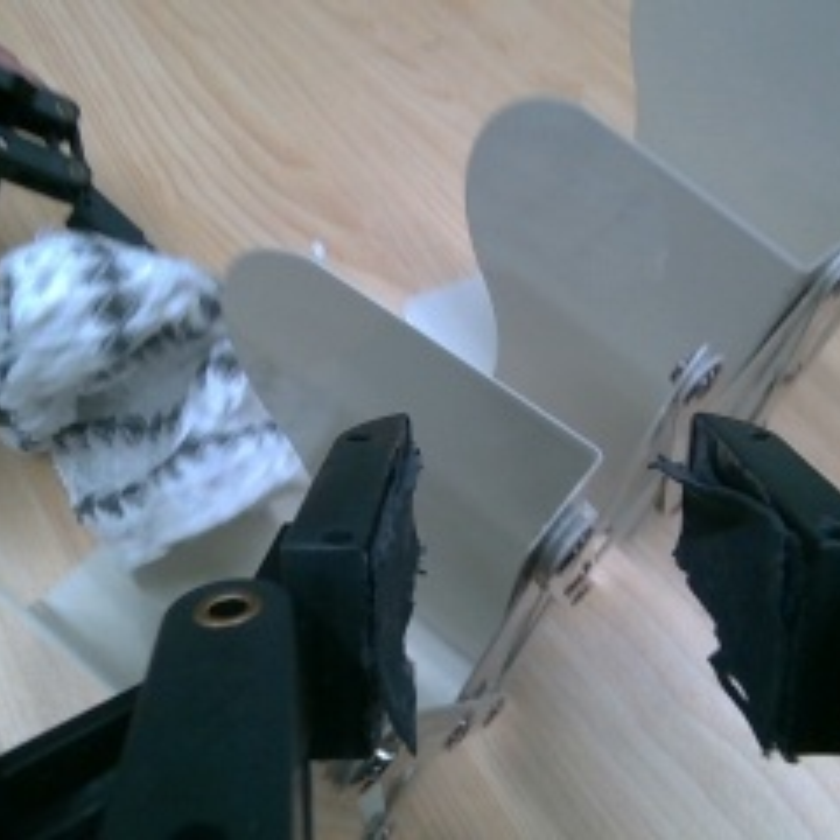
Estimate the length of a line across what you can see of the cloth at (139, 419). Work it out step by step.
Real size ≈ 10.4 cm
Opposite edges: (47, 234), (197, 535)
Size in the image = √((197 - 47)² + (535 - 234)²) = 336 px
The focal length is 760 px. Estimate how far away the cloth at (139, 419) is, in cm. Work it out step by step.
Distance = focal length · real size / size in the image = 760 · 10.4 / 336 = 23.5 cm
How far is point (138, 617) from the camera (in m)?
0.254
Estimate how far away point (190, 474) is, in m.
0.246
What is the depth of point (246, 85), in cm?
41.5
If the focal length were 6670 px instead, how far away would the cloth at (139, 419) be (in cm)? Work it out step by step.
Distance = focal length · real size / size in the image = 6670 · 10.4 / 336 = 206.5 cm
